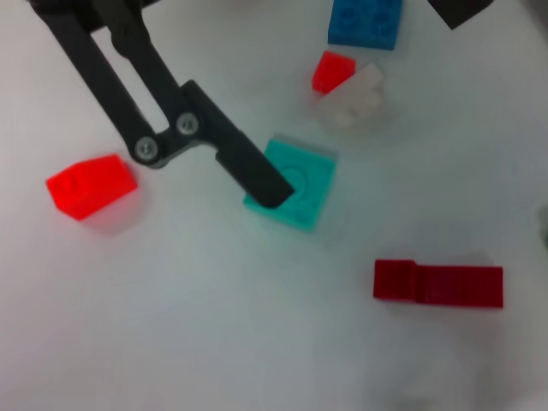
- Depth reading at pixel (396,197)?
- Roughly 22.7 cm from the viewpoint.
- Guess how far the blue block at (364,22) is from the lens.
- That's 24.0 cm.
- How far away does pixel (368,246) sit from the point where this was shot?
- Maybe 22.2 cm.
- Let me know the depth of pixel (20,128).
- About 25.4 cm from the camera.
